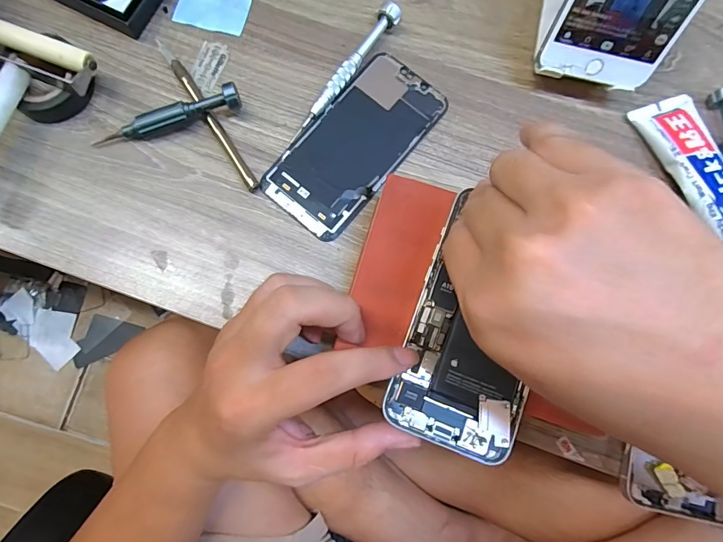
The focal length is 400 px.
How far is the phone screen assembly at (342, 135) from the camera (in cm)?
29.1
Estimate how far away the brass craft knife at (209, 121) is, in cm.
28.8
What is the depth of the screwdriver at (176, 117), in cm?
27.9
